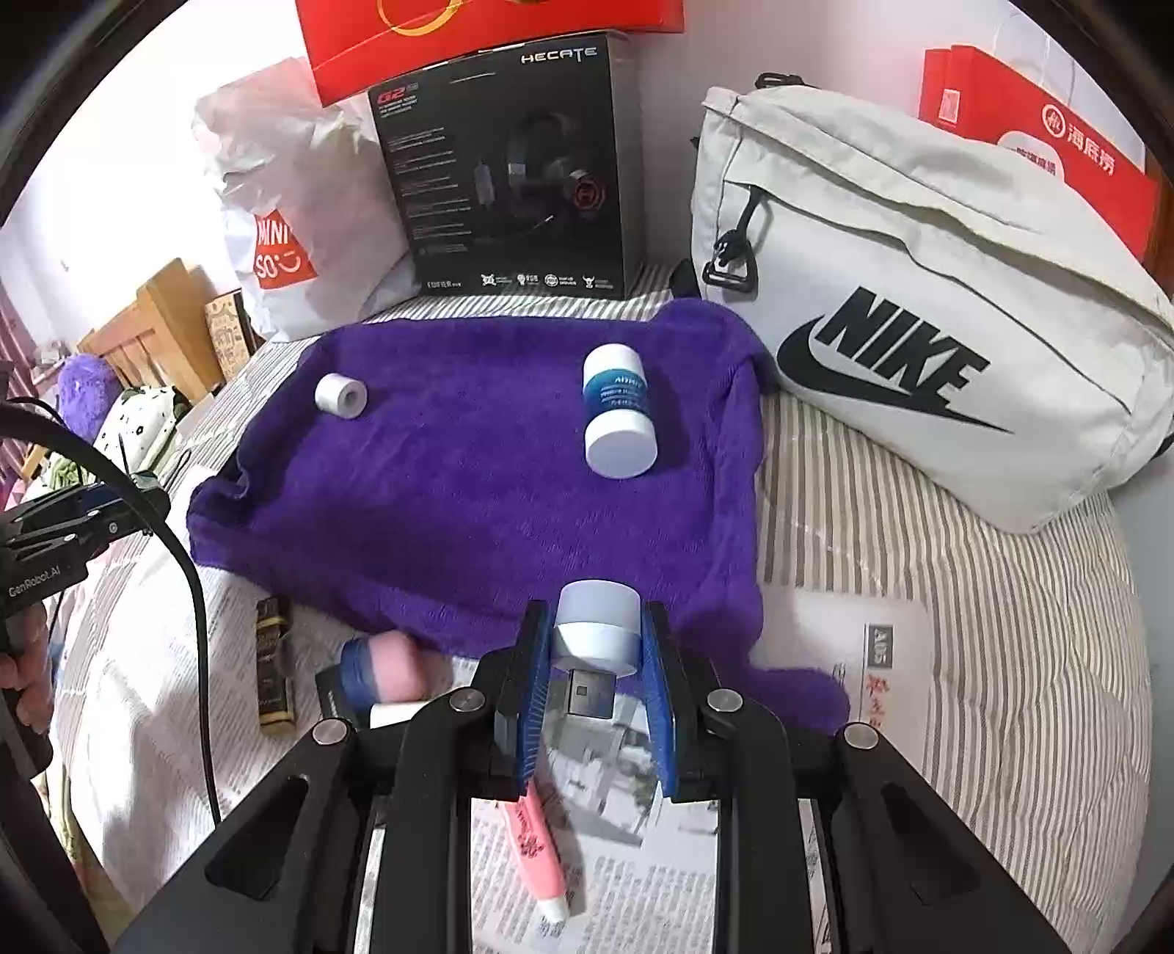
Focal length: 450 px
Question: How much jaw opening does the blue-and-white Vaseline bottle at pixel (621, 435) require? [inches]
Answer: 1.2 in

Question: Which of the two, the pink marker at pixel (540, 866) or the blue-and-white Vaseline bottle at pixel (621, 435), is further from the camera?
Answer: the blue-and-white Vaseline bottle

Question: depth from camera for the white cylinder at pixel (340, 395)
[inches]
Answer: 10.8 in

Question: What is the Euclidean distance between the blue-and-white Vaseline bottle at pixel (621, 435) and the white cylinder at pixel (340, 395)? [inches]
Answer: 8.1 in

